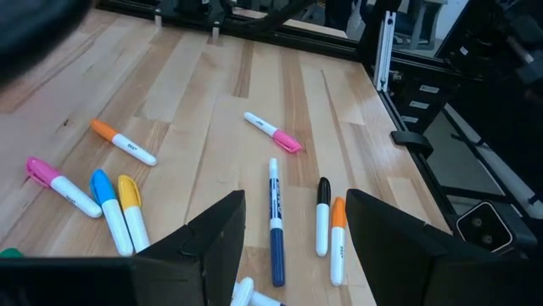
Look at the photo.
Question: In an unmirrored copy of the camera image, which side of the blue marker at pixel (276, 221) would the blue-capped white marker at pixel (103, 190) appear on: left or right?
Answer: left

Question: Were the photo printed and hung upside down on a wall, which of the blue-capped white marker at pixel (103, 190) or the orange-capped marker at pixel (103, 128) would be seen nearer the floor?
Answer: the orange-capped marker

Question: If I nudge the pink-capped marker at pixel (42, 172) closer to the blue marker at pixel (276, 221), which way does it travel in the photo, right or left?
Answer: right

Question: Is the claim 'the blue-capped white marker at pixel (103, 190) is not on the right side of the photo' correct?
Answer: yes

